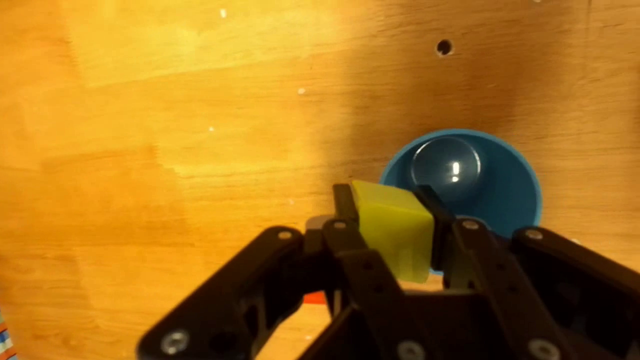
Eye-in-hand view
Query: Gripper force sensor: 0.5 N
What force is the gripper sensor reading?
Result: 0.5 N
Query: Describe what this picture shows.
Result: A black robotic gripper holds a yellow-green block beside a blue container on a wooden surface.
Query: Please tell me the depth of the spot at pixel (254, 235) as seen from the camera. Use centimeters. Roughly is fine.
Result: 33 cm
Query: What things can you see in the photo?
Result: A black gripper, a yellow-green block, a blue cup or bowl, a partly hidden red object and a wooden surface.
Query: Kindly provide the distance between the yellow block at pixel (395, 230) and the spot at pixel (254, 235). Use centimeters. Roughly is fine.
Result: 21 cm
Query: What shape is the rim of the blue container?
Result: Round
